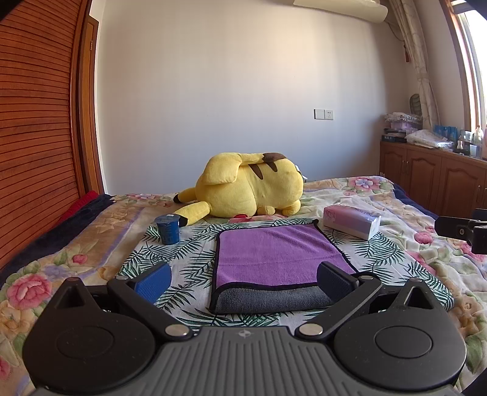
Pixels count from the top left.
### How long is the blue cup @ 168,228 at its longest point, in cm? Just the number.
7.6

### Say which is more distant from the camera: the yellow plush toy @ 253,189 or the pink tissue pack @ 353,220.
yellow plush toy

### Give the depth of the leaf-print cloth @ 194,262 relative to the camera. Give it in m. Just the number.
0.468

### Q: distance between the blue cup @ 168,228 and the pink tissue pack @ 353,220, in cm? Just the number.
46.5

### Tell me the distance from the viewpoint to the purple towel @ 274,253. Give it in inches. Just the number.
19.1

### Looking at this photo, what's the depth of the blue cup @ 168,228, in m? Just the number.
0.527

